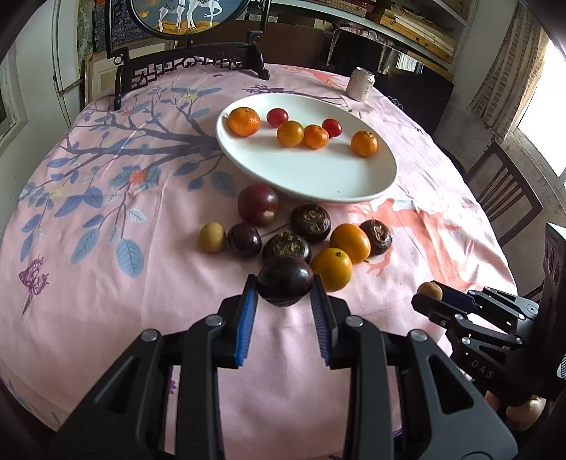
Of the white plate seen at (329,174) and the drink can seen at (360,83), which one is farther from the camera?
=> The drink can
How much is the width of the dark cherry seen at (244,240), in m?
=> Approximately 0.027 metres
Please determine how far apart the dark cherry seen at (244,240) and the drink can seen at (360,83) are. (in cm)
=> Approximately 52.5 centimetres
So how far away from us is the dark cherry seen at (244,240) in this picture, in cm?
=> Approximately 17.7 centimetres
